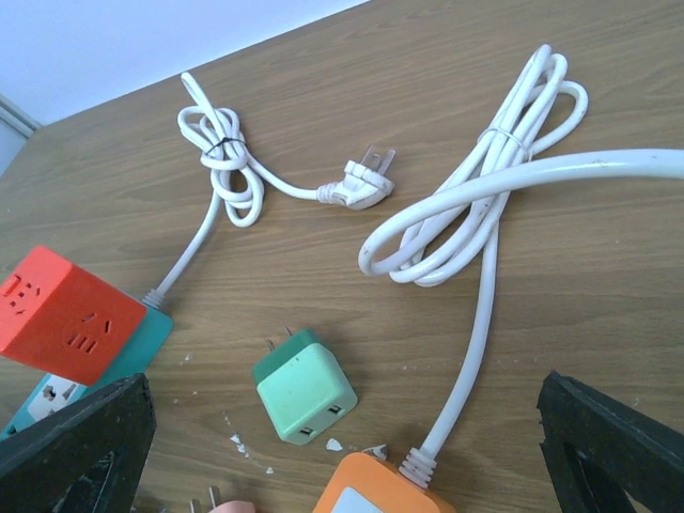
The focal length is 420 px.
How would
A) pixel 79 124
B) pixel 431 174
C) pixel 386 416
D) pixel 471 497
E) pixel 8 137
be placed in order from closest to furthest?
pixel 471 497 → pixel 386 416 → pixel 431 174 → pixel 79 124 → pixel 8 137

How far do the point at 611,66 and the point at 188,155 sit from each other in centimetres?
37.3

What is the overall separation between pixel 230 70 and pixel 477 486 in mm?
495

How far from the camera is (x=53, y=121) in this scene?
723 millimetres

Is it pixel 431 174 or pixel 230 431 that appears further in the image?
pixel 431 174

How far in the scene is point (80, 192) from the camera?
498 mm

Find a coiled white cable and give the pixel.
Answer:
[480, 203]

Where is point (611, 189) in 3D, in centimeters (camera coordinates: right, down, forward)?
(14.4, -3.7, 22.2)

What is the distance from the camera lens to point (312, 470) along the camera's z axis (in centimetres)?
21.1

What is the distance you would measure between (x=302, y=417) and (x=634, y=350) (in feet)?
0.498

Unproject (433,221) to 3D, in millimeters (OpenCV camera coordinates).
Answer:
(52, -21, 241)

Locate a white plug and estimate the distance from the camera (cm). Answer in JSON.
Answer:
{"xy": [362, 185], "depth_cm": 26.9}

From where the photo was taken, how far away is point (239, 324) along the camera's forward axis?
0.926ft

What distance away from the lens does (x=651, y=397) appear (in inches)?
6.65

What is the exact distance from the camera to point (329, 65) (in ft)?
1.341

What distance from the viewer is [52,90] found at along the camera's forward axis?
0.655 metres

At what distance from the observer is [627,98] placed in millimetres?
248

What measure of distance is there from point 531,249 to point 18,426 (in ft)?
1.117

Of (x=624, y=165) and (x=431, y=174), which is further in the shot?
(x=431, y=174)

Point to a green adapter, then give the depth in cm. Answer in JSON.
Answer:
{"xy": [305, 387], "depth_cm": 20.7}

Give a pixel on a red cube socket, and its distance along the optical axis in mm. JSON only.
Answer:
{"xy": [65, 316], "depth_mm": 238}
